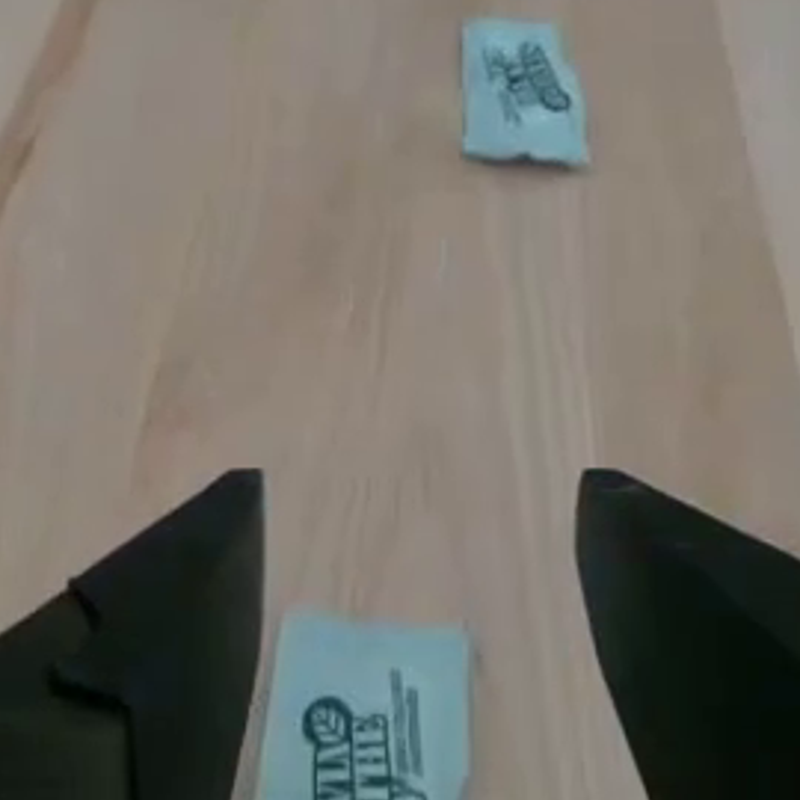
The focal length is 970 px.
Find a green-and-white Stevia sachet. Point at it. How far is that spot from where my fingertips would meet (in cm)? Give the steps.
Where the fingertips would meet: at (416, 510), depth ~ 10.9 cm
Green-and-white Stevia sachet: at (368, 709), depth ~ 17.1 cm
Forward = object depth - fingertip depth = 17.1 - 10.9 = 6.2 cm
Right of the fingertips ~ -0.2 cm
Down from the fingertips ~ 4.6 cm
Distance = sqrt(forward**2 + right**2 + down**2) = sqrt(6.2**2 + (-0.2)**2 + 4.6**2) = 7.7 cm
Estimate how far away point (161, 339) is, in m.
0.214
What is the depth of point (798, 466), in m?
0.206
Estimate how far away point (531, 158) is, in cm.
25.5
